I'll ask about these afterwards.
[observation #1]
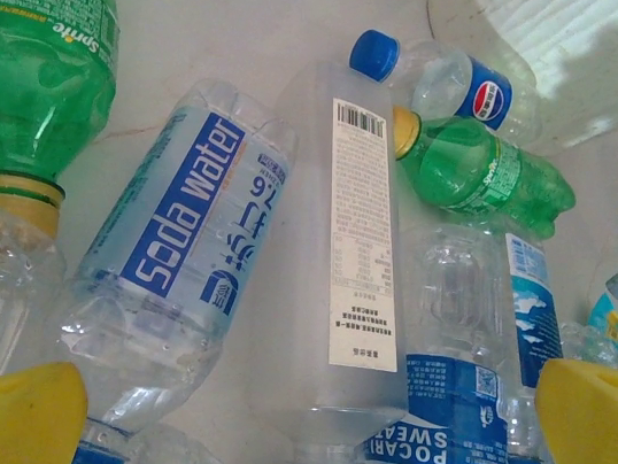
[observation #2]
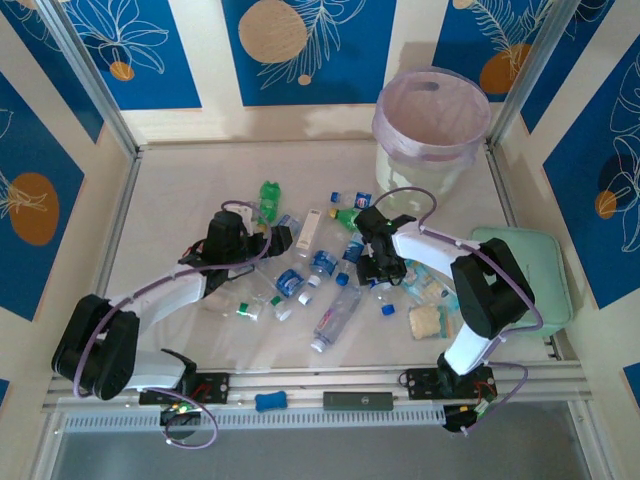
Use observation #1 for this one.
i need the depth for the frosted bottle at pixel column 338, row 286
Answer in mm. 183
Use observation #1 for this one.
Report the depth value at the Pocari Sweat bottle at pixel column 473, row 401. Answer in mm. 195
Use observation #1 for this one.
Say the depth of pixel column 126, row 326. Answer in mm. 138
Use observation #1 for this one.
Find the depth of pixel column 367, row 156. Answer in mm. 216
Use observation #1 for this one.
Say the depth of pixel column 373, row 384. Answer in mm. 177
